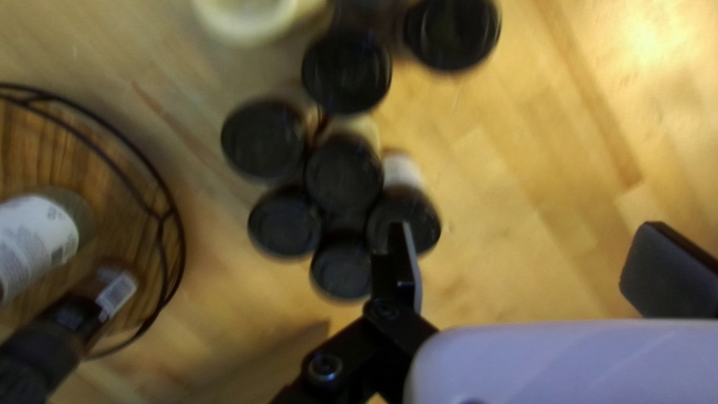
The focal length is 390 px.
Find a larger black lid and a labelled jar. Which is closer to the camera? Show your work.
Larger black lid: pixel (452, 27), depth ~ 18.0 cm
Labelled jar: pixel (267, 129), depth ~ 20.1 cm
Comparison: 18.0 < 20.1
Closer to the camera: larger black lid
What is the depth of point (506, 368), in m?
0.07
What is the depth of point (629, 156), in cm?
31.1
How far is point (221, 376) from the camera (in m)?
0.42
